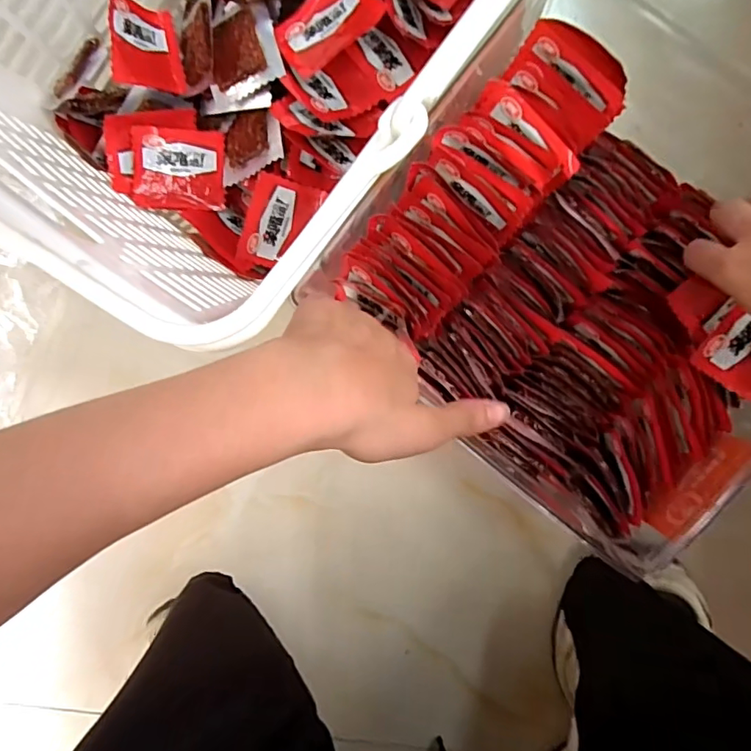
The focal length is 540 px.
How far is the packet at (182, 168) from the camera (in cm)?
42.7
